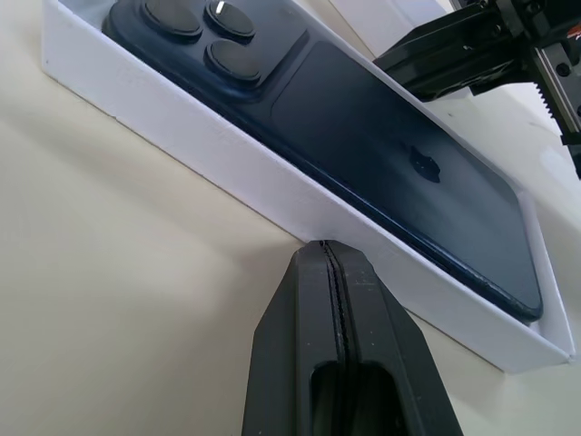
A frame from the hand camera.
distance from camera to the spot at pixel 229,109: 0.087 meters
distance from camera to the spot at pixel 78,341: 0.070 meters
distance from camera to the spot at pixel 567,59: 0.145 meters
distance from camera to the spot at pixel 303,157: 0.090 meters
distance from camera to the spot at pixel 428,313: 0.106 meters
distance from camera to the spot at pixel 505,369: 0.119 meters
